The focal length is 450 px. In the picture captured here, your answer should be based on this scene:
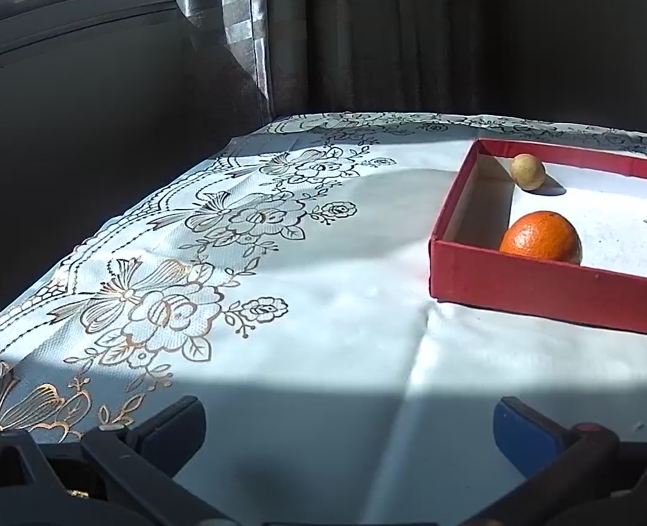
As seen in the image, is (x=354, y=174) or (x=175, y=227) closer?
(x=175, y=227)

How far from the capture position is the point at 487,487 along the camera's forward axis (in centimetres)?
13.3

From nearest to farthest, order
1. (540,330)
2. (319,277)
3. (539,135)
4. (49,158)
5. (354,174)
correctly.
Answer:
(540,330)
(319,277)
(354,174)
(539,135)
(49,158)

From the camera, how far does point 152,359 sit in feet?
0.690

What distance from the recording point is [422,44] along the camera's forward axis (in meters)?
0.835

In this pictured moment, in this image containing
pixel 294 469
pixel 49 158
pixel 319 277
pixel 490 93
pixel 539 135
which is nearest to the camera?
pixel 294 469

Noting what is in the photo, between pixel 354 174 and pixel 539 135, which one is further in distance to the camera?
pixel 539 135

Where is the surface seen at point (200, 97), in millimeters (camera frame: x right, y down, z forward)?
(-203, -273, 694)

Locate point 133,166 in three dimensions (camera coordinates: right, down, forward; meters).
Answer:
(-0.320, -0.164, 0.704)

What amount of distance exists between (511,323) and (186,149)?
67.6 centimetres

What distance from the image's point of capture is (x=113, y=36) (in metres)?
0.623

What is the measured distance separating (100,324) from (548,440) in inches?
9.27

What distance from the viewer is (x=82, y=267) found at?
0.308 m

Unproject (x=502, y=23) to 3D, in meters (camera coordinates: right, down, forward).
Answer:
(0.494, -0.691, 1.091)

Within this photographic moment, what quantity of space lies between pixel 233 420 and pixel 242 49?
610 mm

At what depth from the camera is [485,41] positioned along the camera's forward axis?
1059mm

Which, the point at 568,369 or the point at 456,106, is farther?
the point at 456,106

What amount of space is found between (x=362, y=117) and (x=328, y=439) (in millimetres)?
509

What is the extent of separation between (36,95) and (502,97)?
116.2 centimetres

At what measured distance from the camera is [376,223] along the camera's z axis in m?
0.306

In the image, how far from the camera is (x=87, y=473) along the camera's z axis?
83 mm

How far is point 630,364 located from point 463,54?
41.45 inches

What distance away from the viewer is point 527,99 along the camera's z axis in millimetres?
1162
